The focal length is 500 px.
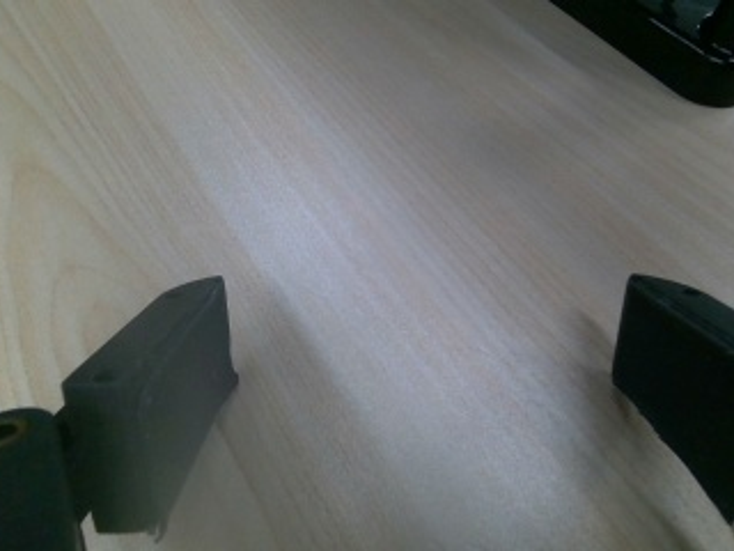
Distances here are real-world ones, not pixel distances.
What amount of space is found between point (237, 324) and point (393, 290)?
3.5 centimetres

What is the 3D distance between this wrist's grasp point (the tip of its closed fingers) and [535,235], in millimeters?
34

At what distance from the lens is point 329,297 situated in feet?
0.368

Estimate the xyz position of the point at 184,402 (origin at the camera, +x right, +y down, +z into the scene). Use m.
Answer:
(-0.025, 0.018, 0.069)

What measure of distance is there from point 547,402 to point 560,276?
0.098 ft

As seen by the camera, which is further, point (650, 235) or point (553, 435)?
point (650, 235)

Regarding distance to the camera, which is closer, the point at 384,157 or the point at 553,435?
the point at 553,435

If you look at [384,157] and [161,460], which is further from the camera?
[384,157]

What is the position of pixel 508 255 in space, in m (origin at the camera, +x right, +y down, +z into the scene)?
(0.033, -0.005, 0.115)

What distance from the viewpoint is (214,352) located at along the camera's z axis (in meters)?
0.081

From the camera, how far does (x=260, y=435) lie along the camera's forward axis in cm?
9.8

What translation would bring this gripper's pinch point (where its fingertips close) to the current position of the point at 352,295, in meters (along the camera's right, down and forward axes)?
(-0.015, -0.002, 0.000)

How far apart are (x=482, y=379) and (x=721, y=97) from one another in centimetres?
10.6

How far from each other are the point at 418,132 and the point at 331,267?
0.155 feet

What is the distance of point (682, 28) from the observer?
0.436ft

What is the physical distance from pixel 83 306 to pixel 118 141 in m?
0.050

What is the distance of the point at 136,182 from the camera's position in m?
0.130

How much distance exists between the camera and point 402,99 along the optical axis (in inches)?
5.57

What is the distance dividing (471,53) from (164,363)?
0.130 m

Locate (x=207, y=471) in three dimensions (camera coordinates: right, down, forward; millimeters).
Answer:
(-30, 37, 95)

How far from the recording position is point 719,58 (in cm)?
12.8

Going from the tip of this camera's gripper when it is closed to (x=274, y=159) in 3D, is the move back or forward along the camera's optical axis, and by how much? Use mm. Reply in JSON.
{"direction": "forward", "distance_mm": 20}

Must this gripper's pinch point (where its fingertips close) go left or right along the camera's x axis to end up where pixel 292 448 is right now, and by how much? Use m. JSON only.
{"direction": "left", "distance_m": 0.026}

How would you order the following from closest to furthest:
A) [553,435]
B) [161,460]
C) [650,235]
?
[161,460]
[553,435]
[650,235]

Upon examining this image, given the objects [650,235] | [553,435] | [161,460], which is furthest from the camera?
[650,235]

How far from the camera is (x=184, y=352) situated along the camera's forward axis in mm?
70

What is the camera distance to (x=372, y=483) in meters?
0.093
